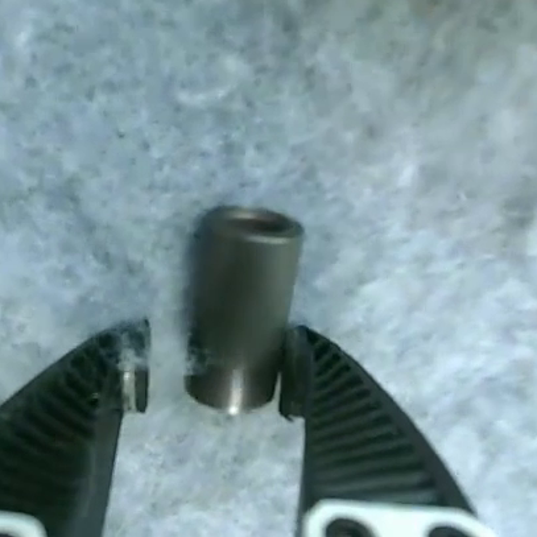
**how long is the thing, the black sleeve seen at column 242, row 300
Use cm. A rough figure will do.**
4 cm.

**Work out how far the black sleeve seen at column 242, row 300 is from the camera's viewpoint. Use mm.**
That's 104 mm.

